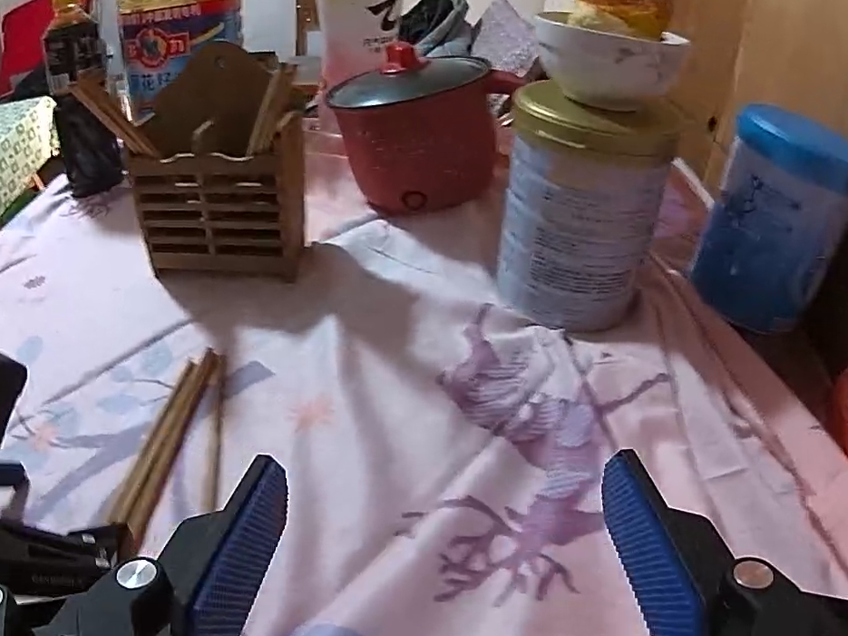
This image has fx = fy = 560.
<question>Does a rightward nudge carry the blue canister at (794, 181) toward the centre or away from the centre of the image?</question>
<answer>away from the centre</answer>
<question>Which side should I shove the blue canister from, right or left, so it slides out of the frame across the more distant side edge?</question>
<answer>right</answer>
